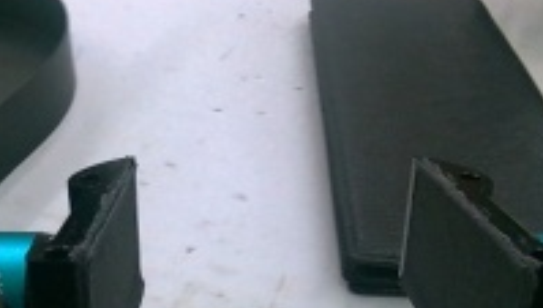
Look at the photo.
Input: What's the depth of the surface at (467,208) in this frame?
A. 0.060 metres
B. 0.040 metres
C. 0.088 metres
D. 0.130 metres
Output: C.
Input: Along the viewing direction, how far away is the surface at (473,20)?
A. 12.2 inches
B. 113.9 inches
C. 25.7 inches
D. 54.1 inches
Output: A.
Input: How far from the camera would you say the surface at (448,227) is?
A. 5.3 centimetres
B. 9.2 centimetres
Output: B.
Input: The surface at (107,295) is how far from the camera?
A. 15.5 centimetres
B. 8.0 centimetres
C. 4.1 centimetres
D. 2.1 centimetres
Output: B.
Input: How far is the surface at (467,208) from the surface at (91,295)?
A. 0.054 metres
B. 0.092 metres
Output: A.
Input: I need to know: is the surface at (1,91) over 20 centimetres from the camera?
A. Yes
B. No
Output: A.
